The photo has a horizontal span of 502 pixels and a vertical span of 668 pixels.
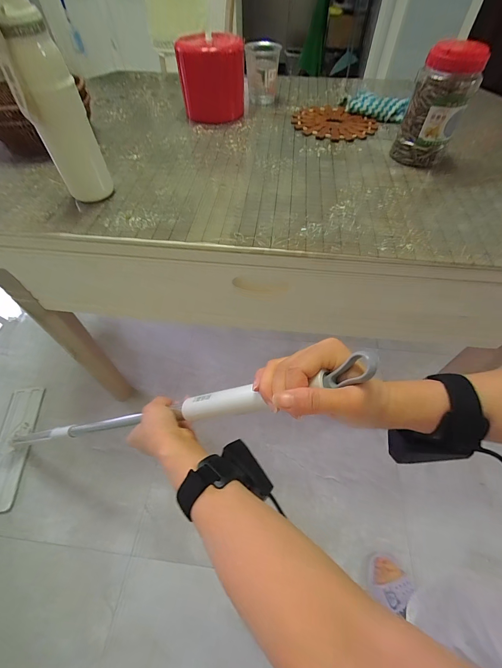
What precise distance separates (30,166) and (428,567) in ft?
4.642

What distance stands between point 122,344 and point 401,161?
4.065 ft

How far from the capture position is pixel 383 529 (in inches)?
35.60

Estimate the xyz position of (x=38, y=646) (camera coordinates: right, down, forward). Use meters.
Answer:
(-0.534, 0.789, 0.736)

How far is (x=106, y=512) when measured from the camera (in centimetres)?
92.1

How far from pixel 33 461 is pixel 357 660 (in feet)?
3.916

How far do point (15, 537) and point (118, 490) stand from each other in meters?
0.309

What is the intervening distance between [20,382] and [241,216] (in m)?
1.260

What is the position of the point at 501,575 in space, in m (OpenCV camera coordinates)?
(0.706, 0.682, 0.823)

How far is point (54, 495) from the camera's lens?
37.53 inches

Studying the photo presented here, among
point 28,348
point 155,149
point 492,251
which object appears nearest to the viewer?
point 492,251

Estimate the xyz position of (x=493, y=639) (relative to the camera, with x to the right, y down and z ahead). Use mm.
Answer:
(337, 426, 406)

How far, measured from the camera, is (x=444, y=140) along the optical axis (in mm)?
546

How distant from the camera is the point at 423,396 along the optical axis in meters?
0.238

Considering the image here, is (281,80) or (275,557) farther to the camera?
(281,80)

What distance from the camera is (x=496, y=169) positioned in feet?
1.897

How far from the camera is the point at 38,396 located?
1145 mm

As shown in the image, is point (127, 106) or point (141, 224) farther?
point (127, 106)

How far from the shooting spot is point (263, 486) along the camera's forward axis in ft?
1.041

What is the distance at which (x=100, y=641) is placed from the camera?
29.45 inches

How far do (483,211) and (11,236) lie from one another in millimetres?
790

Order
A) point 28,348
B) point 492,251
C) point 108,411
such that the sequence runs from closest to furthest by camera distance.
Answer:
1. point 492,251
2. point 108,411
3. point 28,348

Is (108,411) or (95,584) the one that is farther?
(108,411)
